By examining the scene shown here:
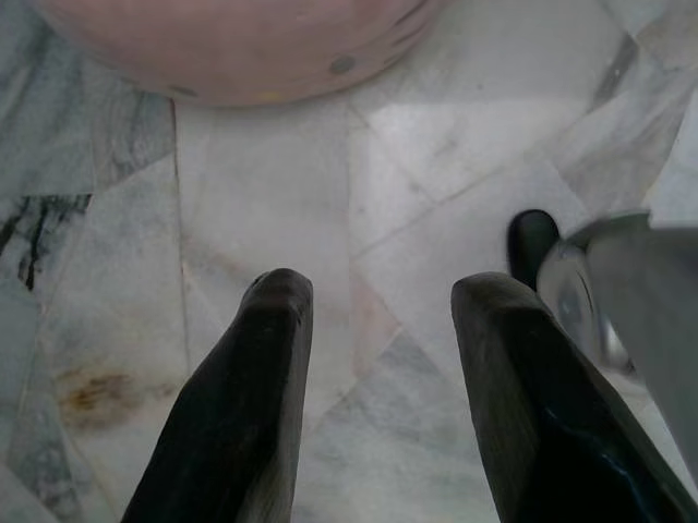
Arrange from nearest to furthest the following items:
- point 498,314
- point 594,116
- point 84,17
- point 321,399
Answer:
point 498,314 < point 84,17 < point 594,116 < point 321,399

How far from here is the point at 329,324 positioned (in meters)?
0.66

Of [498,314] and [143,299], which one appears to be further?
[143,299]

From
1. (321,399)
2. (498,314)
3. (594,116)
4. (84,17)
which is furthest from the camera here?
(321,399)

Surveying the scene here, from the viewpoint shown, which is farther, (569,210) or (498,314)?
(569,210)

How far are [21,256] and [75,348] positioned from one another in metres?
0.18

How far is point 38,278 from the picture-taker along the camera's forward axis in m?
0.73

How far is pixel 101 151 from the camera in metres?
0.68

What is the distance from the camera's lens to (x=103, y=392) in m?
0.74

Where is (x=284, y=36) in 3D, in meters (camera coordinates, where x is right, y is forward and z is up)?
(-0.064, 0.400, 0.203)

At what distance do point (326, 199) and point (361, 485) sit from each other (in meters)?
0.44

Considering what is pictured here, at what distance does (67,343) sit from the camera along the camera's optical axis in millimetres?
739

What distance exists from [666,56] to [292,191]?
0.51 m

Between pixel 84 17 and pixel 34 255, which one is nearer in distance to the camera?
pixel 84 17

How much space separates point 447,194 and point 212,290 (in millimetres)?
382

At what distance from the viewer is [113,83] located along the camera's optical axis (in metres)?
0.66

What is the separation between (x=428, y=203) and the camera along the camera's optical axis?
61.5 cm

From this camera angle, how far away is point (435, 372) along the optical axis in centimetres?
64.1

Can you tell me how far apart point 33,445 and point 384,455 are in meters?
0.63

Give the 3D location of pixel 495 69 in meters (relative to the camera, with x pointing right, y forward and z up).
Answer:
(0.184, 0.576, 0.249)

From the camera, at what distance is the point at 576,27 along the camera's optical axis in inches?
21.99

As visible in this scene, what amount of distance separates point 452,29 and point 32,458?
98.8 centimetres

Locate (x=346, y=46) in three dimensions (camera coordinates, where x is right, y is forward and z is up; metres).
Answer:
(-0.008, 0.443, 0.214)
